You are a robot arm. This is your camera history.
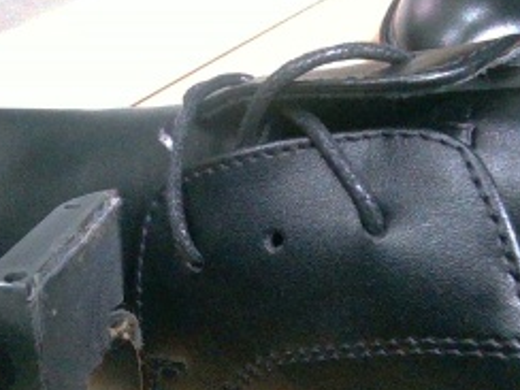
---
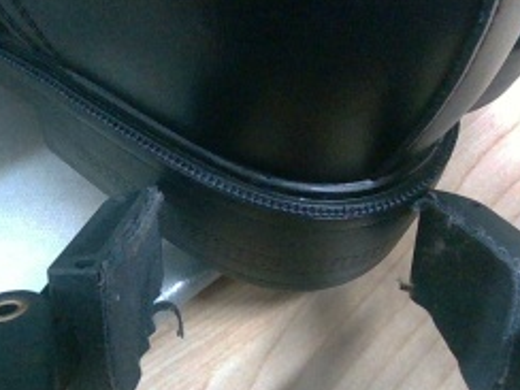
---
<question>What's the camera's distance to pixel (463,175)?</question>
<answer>169 mm</answer>
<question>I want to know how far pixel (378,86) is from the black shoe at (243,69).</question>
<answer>24 mm</answer>
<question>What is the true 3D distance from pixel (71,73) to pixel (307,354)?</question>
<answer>97 mm</answer>
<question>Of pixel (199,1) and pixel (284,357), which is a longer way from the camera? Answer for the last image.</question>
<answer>Pixel (284,357)</answer>
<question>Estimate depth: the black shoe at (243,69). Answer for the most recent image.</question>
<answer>83 mm</answer>
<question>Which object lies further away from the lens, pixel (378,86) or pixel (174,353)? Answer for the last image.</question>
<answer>Pixel (174,353)</answer>
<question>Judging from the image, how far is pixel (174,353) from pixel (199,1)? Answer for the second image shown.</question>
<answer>98 mm</answer>
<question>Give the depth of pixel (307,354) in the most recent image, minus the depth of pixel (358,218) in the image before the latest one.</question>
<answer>58 mm</answer>
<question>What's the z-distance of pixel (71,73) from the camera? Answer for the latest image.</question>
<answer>92 mm</answer>
